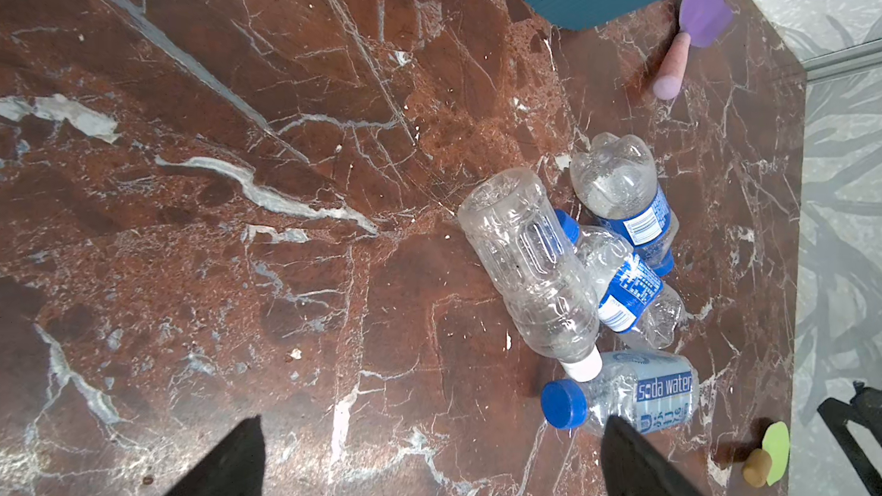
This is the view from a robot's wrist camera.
Assuming the blue label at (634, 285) stays put, should the blue-labelled bottle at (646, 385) be carried down or up in the picture to reach it?
=> up
Tell me: left or right, which way does the blue-labelled bottle have to move in this photo to be in line with the gripper?
=> left
Does the hand show up to the left of the blue label in the frame?
=> yep
